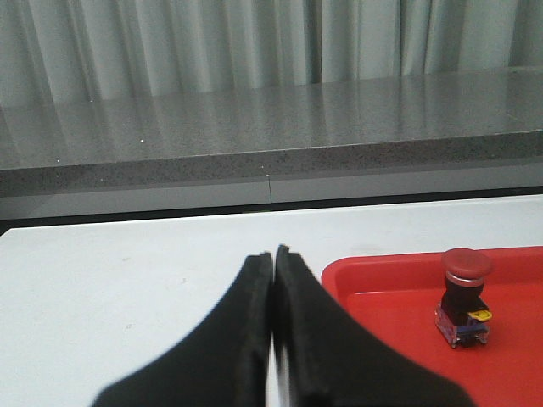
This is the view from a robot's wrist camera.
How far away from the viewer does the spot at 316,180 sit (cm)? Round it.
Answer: About 62 centimetres.
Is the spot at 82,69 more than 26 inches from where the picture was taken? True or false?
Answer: True.
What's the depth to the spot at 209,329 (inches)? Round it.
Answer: About 3 inches.
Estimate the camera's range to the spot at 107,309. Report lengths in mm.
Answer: About 448 millimetres.
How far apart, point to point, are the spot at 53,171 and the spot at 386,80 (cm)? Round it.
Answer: About 84 centimetres.
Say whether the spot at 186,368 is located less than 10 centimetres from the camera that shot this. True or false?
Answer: True.
